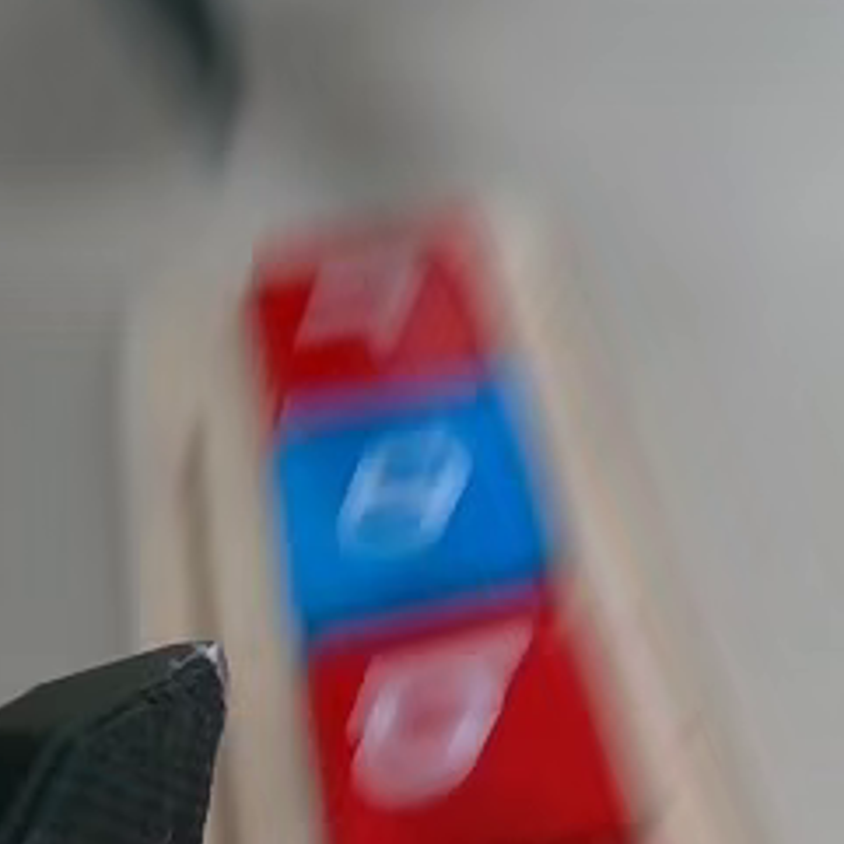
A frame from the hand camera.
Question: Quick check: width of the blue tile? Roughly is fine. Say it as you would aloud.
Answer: three centimetres

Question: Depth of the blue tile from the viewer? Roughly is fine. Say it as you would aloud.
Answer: sixteen centimetres

